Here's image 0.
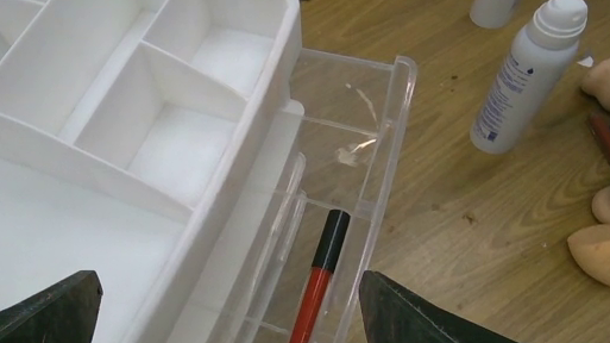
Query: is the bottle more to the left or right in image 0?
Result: right
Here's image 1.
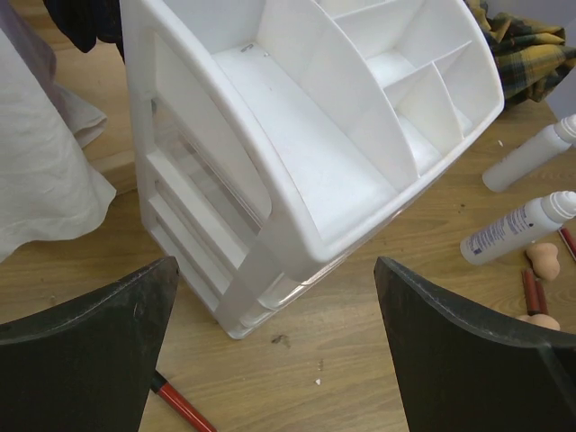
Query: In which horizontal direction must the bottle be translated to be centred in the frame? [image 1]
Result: left
